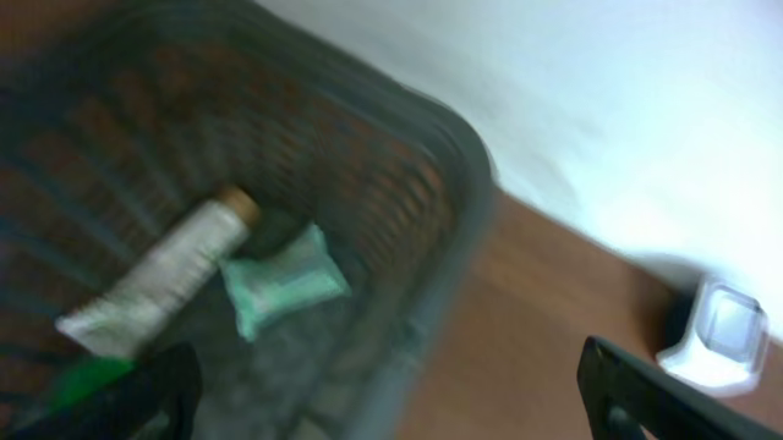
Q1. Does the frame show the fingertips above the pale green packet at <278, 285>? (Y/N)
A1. N.

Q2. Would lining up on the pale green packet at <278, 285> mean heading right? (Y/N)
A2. N.

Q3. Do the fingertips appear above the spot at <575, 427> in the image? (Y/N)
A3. Y.

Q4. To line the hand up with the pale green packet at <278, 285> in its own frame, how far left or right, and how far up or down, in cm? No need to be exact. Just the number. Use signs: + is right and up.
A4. (-13, -18)

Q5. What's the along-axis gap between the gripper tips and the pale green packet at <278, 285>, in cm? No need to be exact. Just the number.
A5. 29

